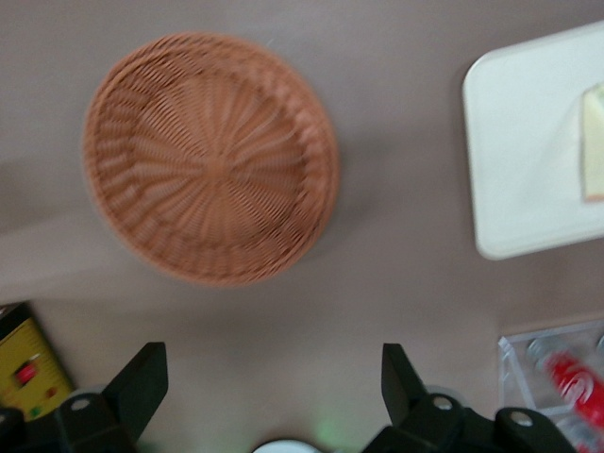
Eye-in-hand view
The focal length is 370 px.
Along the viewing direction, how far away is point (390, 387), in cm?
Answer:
The camera is 13.3 centimeters from point (390, 387).
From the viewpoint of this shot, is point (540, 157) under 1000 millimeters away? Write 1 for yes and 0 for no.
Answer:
1
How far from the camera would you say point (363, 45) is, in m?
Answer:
Point (363, 45) sits about 0.421 meters away.
